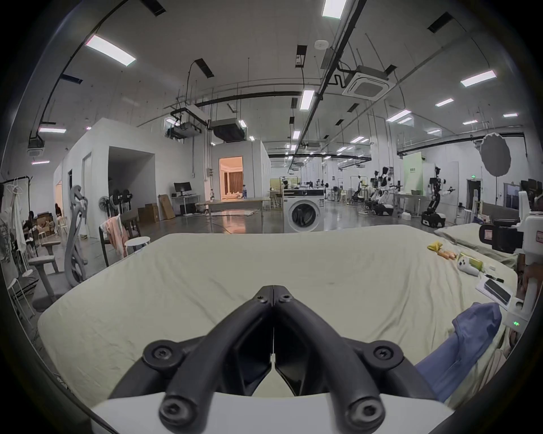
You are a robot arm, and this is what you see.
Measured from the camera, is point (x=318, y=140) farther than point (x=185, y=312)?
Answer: Yep.
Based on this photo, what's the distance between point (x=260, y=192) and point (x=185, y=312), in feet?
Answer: 22.7 feet.
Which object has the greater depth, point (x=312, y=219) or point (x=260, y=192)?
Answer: Point (x=260, y=192).
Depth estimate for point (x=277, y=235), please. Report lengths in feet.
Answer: 3.5 feet.
